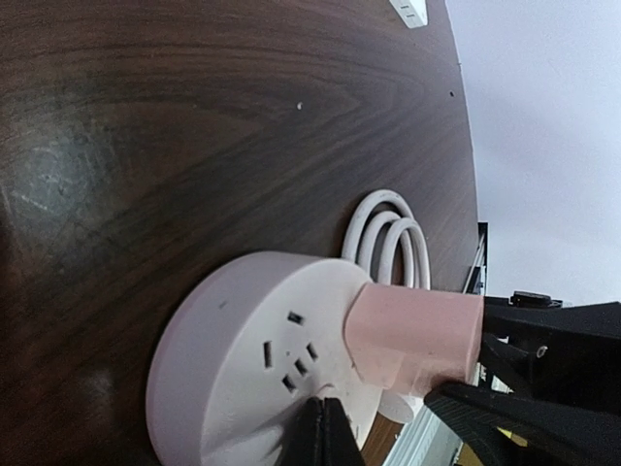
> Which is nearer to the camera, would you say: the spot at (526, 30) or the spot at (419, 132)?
The spot at (419, 132)
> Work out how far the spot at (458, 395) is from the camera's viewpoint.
8.7 centimeters
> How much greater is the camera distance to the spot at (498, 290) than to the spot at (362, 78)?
43.3 centimeters
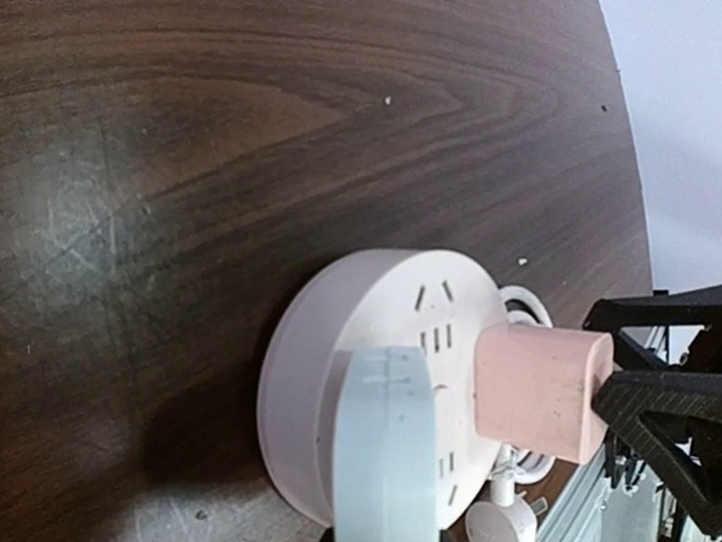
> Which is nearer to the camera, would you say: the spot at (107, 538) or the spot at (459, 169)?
The spot at (107, 538)
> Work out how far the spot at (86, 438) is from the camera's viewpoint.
9.7 centimeters
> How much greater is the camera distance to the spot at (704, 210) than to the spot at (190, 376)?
35.3 centimeters
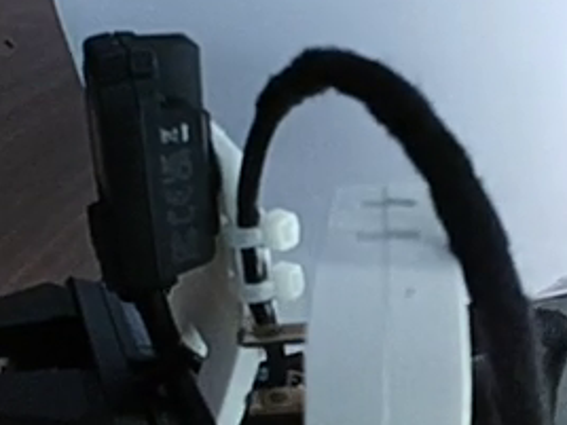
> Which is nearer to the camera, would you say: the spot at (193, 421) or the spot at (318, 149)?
The spot at (193, 421)
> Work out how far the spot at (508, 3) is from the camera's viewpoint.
62.5 centimeters
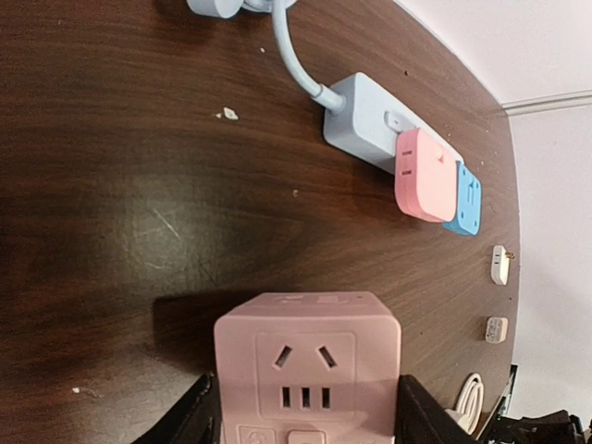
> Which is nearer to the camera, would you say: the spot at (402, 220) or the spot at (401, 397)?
The spot at (401, 397)
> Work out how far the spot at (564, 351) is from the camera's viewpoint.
57.3 centimeters
